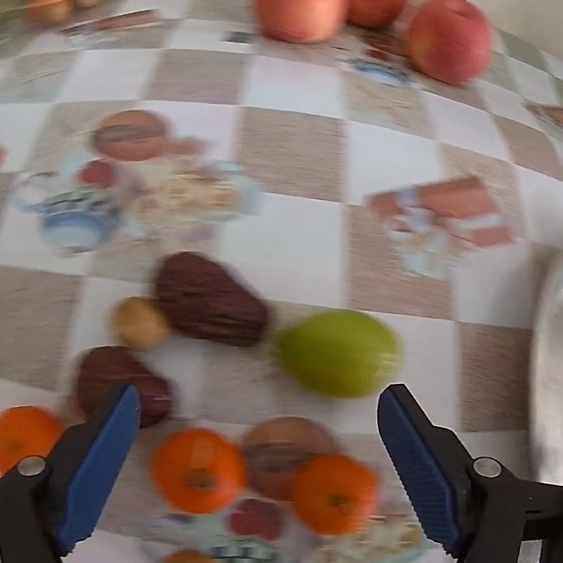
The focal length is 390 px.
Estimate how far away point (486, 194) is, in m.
0.223
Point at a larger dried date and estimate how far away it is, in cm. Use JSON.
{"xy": [211, 301], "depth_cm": 16.1}
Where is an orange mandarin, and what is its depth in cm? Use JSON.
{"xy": [198, 470], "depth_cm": 13.2}
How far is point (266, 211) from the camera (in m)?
0.209
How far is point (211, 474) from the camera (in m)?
0.133
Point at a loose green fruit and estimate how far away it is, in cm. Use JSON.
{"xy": [337, 351], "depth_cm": 15.3}
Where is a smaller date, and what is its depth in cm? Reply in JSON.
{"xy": [103, 371], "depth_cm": 14.5}
